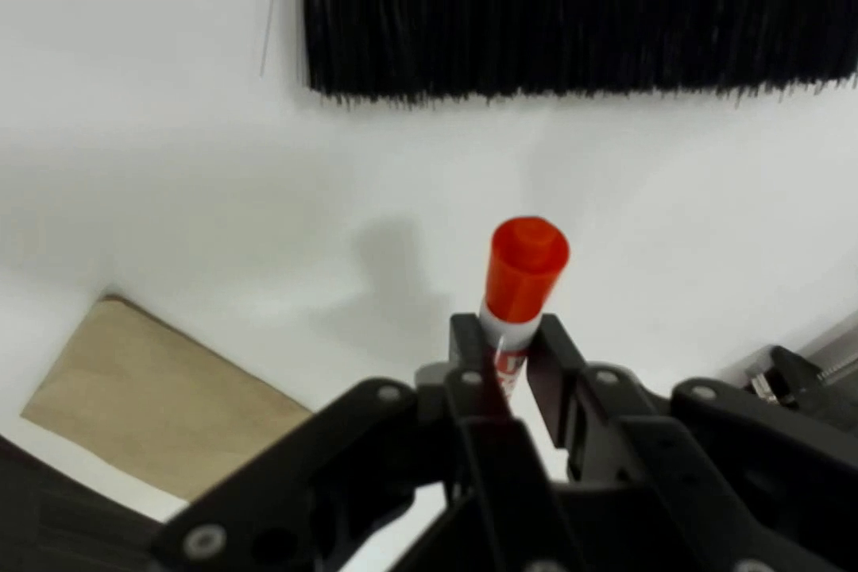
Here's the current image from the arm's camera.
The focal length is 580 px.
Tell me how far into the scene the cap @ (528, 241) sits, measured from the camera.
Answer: 0.128 m.
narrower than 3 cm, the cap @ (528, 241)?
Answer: Yes.
